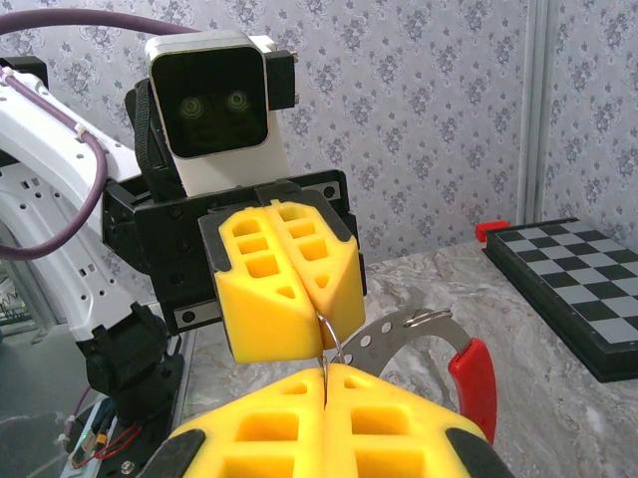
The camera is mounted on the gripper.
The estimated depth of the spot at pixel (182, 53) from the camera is 13.9 centimetres.
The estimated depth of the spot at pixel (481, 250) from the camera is 76.6 centimetres.
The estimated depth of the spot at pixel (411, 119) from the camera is 75.2 centimetres.
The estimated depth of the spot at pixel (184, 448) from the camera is 5.9 centimetres.
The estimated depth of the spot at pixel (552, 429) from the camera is 39.9 centimetres.
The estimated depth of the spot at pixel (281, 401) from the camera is 7.4 centimetres.
